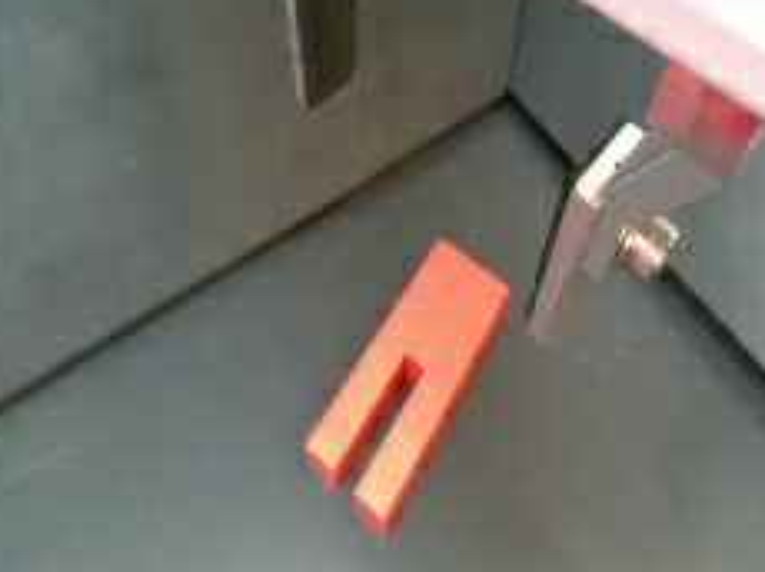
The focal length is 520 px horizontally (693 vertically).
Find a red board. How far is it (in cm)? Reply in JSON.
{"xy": [444, 324], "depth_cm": 23.4}
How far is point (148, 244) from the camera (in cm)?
24.1
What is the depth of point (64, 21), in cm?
21.8
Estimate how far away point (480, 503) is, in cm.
21.5
